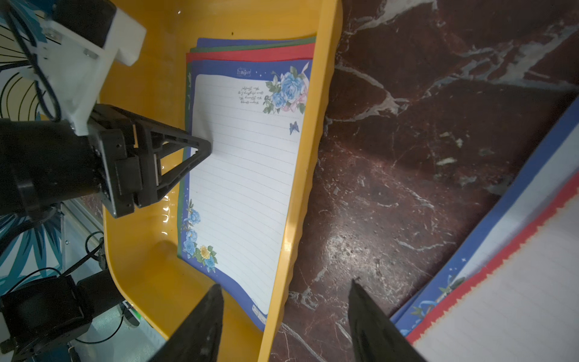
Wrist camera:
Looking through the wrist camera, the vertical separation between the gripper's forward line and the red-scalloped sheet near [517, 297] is 39 millimetres down.
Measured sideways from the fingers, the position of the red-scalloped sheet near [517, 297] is 154 millimetres right.
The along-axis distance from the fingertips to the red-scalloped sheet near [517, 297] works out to 26 millimetres.
